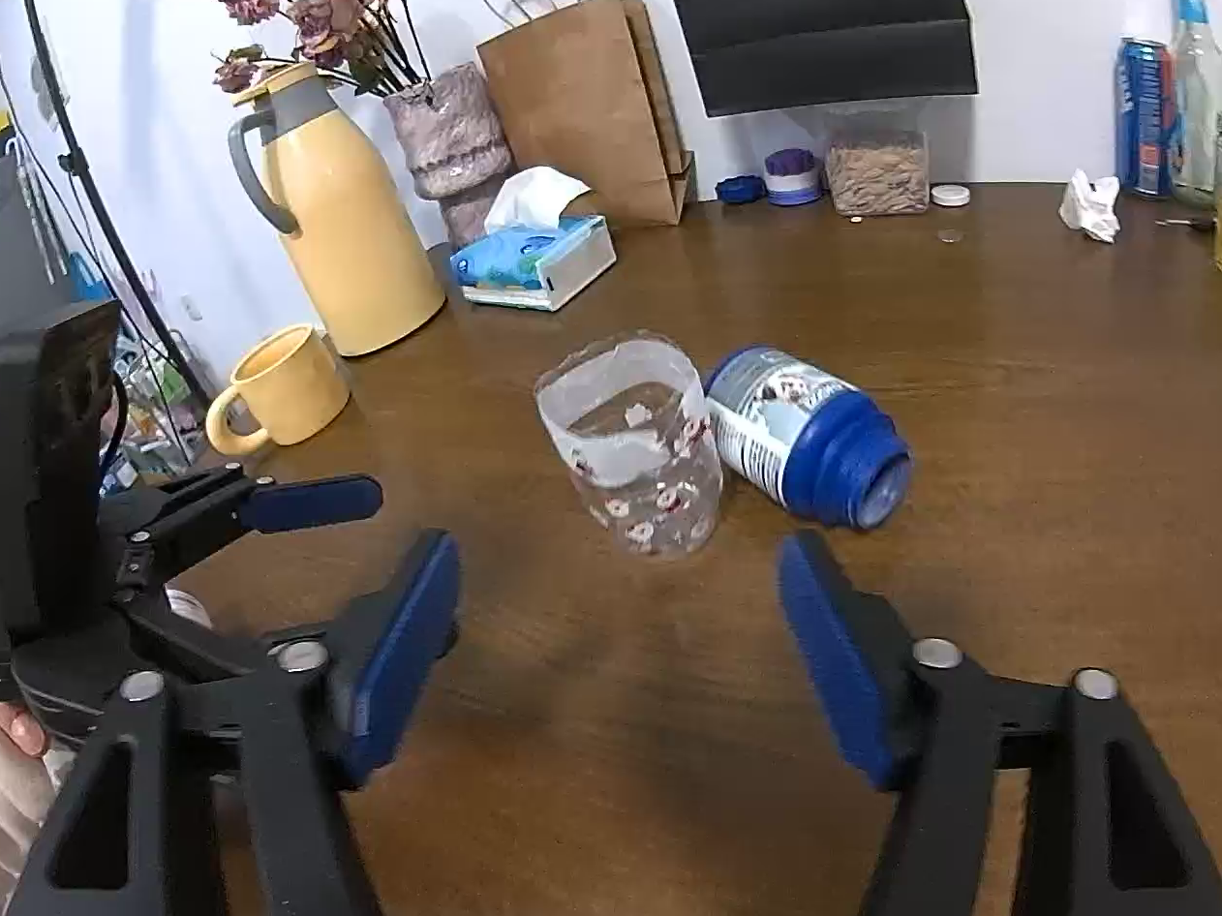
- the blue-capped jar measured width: 2.3 inches
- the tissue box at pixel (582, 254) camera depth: 21.3 inches
